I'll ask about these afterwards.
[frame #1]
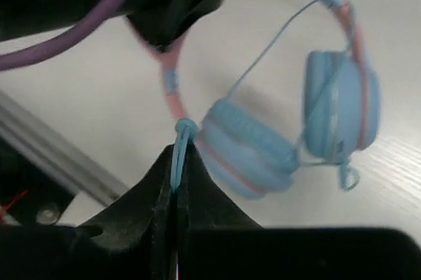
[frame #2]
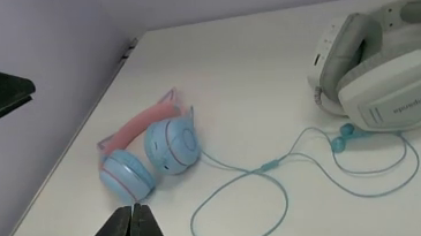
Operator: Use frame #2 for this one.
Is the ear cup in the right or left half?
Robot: left
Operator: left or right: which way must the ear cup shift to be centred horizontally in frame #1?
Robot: left
